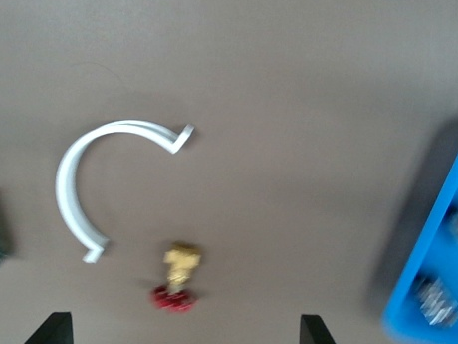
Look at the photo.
In the left-right direction, how far is the capacitors at (437, 300) from the fingers?
26.2 cm right
does the red handle at (174, 299) fall within 50 cm of gripper tips
Yes
I need to center on the white curved clip at (67, 184). Shift left or right?
Left
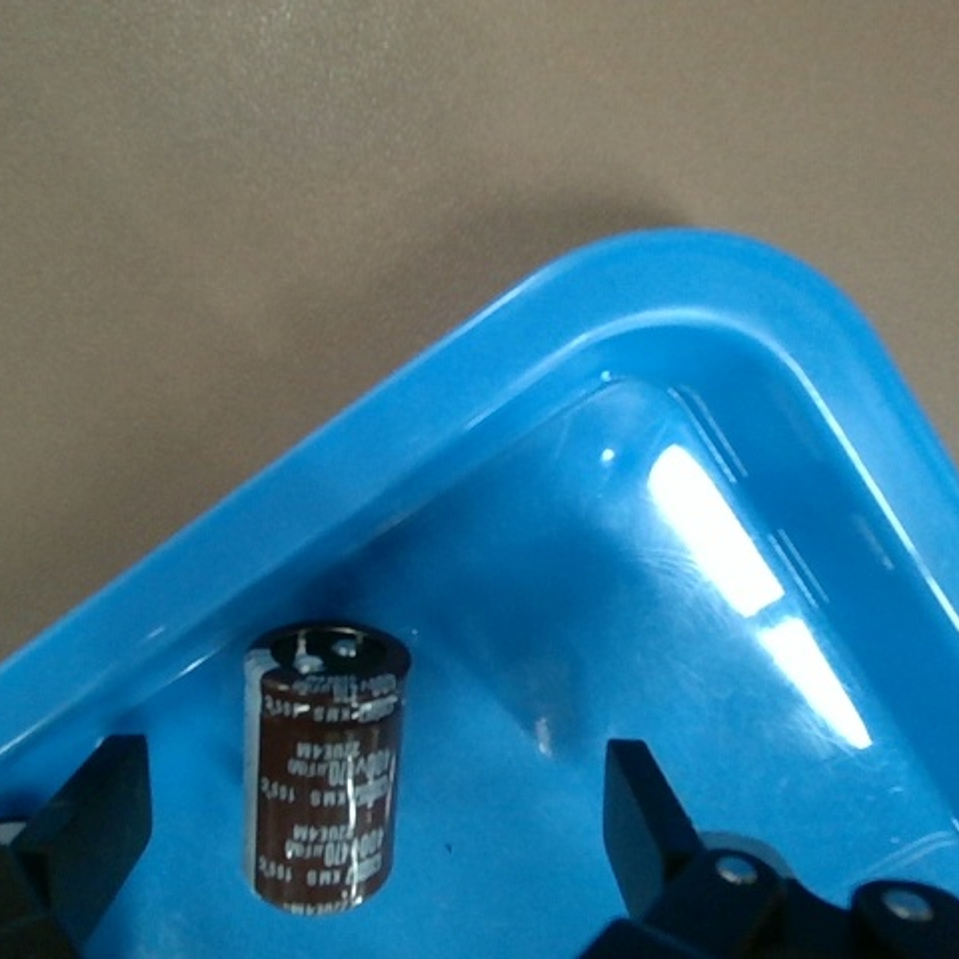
In the left-right direction, how far is the capacitor at (324, 768) from the fingers?
0.7 cm left
